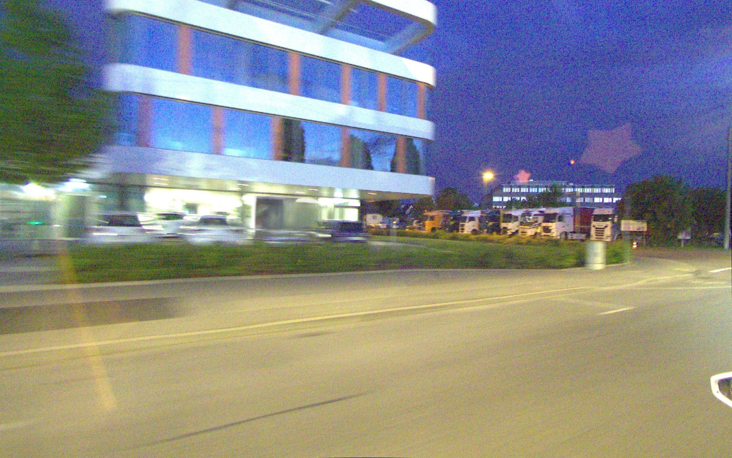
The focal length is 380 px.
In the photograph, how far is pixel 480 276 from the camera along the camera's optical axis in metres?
12.3

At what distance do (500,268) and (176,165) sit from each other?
593 inches

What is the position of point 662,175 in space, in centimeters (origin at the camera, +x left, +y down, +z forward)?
(-2650, -487, 3392)

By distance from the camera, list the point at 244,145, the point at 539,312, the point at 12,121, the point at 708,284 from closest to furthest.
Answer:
the point at 539,312, the point at 12,121, the point at 708,284, the point at 244,145

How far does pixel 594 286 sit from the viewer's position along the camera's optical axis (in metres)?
11.1

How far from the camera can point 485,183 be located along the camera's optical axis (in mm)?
33699

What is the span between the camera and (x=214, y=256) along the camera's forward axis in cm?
1122

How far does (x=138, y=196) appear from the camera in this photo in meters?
26.8

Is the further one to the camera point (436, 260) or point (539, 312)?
point (436, 260)

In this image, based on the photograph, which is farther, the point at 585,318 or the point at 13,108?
the point at 13,108

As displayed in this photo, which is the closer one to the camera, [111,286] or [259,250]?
[111,286]

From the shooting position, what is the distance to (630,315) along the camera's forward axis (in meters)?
7.22

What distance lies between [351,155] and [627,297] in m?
16.9

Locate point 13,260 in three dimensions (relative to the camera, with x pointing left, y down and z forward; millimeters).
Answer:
(10167, 786, 10744)

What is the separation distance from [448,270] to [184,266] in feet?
27.4

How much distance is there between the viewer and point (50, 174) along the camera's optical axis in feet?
37.9

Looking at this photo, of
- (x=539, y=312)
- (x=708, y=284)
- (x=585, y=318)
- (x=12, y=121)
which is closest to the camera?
(x=585, y=318)

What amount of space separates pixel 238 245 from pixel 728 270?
20754 millimetres

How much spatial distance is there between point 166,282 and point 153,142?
10.8m

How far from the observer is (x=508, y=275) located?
41.3 feet

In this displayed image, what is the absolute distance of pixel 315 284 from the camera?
9836 millimetres

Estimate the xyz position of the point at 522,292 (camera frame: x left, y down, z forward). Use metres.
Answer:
(-3.92, 1.48, 9.55)

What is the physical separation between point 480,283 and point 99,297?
9.21m
